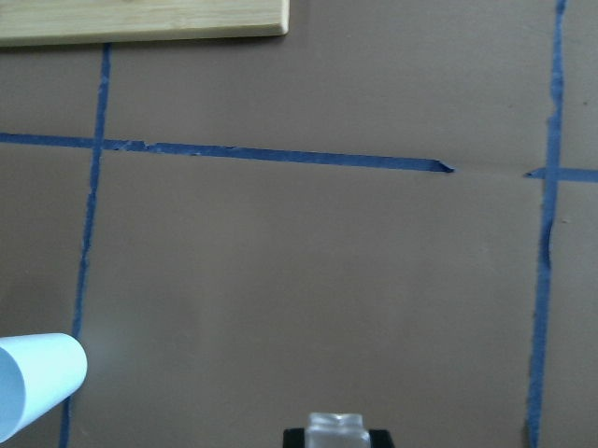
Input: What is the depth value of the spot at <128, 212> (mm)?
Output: 398 millimeters.
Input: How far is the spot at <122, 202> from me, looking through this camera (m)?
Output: 0.400 meters.
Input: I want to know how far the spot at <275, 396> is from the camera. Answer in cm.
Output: 36.7 centimeters.
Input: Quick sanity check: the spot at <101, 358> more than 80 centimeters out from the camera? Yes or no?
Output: No.
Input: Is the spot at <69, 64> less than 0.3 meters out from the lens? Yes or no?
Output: No.
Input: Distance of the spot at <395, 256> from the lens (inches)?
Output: 14.0 inches.
